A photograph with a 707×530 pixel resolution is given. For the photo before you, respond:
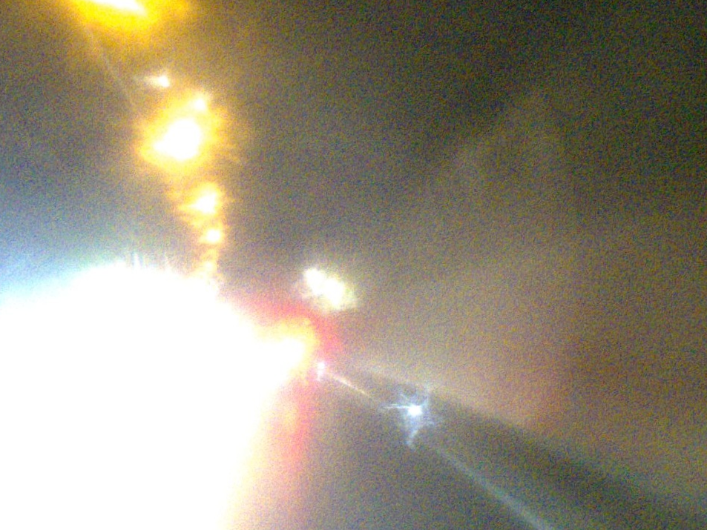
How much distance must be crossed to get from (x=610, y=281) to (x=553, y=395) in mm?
2024

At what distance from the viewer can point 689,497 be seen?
33.5ft

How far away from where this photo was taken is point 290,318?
94.8 feet

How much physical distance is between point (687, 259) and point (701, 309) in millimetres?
895

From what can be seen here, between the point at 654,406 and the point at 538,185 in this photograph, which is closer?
the point at 654,406

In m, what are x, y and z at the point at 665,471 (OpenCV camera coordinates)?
(2.92, 1.84, 11.21)

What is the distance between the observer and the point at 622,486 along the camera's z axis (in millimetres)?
11118

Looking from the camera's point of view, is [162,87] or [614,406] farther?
[162,87]

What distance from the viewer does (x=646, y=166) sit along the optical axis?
12456 millimetres

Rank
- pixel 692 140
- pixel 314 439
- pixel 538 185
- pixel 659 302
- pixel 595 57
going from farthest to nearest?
pixel 314 439 → pixel 538 185 → pixel 595 57 → pixel 659 302 → pixel 692 140

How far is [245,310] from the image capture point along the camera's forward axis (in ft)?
94.4

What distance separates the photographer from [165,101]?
59.4ft

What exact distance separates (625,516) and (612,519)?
0.35 meters

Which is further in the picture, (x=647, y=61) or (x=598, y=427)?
(x=598, y=427)

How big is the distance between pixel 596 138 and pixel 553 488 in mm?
4746

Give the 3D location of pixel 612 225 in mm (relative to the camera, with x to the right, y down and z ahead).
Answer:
(2981, -426, 13936)

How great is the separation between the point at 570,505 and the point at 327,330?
18.9m

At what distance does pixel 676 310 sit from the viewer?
464 inches

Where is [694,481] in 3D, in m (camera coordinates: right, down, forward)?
(3.01, 1.83, 10.60)

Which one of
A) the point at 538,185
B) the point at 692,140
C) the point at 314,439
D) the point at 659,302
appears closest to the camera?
the point at 692,140

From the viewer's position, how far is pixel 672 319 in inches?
456

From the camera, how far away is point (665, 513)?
9279mm

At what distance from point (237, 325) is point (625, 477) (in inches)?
699
